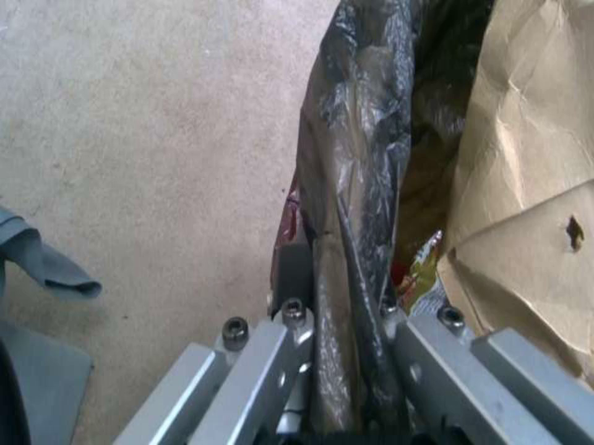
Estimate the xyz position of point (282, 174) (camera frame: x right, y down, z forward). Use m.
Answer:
(-0.022, -0.061, 0.480)

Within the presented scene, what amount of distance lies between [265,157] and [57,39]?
1.304 feet

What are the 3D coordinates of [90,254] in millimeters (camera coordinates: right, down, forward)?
(-298, 31, 429)

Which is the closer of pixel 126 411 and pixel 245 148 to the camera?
pixel 126 411

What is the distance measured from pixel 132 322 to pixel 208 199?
0.169 metres

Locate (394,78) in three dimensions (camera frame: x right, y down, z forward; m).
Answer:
(0.041, -0.047, 0.125)

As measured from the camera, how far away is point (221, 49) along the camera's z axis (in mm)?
536

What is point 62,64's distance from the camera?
50.0cm

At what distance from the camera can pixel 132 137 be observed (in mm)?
487

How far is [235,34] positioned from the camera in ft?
1.803

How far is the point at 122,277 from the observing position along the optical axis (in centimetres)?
42.9

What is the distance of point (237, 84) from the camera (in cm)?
51.8

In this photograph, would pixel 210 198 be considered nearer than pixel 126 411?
No

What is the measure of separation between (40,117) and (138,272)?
25.5 cm

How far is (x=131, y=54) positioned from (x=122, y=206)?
0.217 m

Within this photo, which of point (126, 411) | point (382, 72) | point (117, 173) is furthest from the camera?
point (117, 173)

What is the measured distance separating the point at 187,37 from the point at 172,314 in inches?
14.57

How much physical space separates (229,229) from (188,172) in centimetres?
10.0

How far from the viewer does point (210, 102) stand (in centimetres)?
50.4

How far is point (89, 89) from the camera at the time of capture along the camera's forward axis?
497 millimetres

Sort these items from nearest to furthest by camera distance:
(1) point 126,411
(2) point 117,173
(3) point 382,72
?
(3) point 382,72 → (1) point 126,411 → (2) point 117,173

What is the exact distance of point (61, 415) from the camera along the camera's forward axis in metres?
0.351

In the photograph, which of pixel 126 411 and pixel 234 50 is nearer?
pixel 126 411
